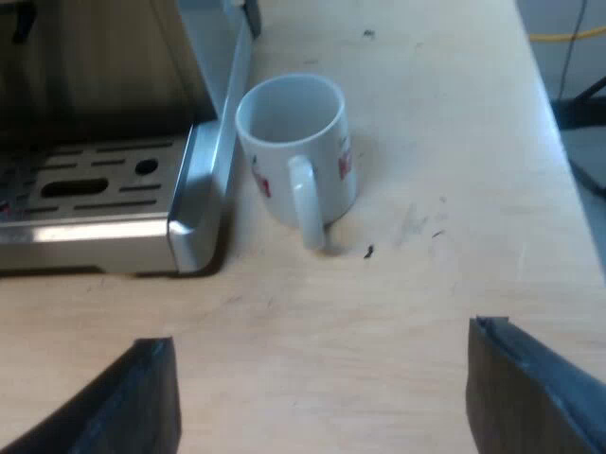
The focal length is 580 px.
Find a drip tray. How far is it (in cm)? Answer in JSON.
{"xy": [95, 232], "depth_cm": 42.8}
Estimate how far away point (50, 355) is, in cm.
43.3
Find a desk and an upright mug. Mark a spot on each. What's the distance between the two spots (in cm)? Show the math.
Desk: at (426, 142), depth ~ 51.3 cm
Upright mug: at (294, 132), depth ~ 47.2 cm
Gap in the image plane ~ 11.6 cm
Depth gap = 51.3 - 47.2 = 4.1 cm
Straight-line distance = sqrt(gap in the image plane**2 + depth gap**2) = sqrt(11.6**2 + 4.1**2) = 12.3 cm
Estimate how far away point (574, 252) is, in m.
0.419
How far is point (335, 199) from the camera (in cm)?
45.3
